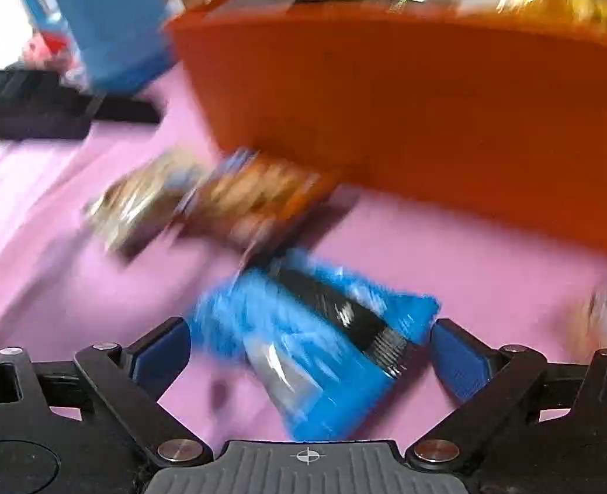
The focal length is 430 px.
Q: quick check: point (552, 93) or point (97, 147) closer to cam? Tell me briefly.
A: Point (552, 93), it seems.
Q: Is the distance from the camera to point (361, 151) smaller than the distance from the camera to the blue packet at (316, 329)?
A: No
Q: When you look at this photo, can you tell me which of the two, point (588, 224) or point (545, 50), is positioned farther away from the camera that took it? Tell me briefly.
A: Point (588, 224) is more distant.
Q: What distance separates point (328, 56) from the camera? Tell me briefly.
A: Looks like 18.0cm.
